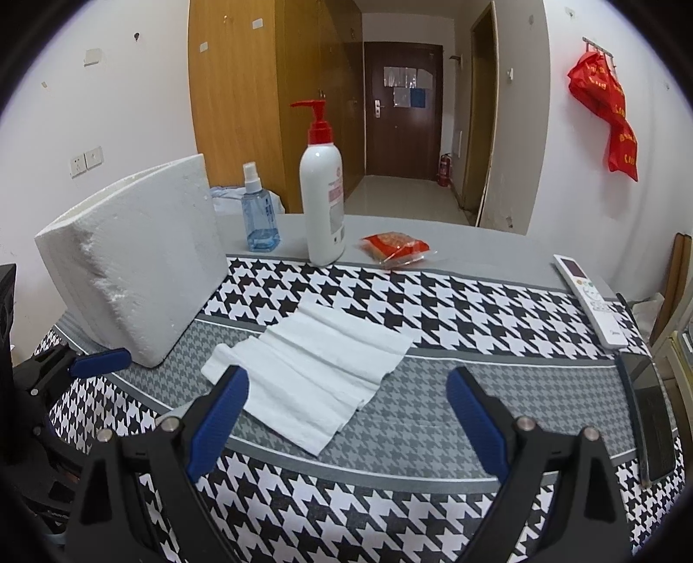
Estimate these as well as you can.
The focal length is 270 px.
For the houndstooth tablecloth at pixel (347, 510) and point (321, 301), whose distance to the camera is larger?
point (321, 301)

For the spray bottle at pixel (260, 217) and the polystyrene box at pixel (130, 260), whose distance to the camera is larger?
spray bottle

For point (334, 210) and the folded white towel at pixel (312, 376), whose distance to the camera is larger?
point (334, 210)

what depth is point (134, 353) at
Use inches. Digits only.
7.1

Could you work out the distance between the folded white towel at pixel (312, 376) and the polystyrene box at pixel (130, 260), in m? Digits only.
0.173

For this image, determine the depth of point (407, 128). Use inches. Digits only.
113.0

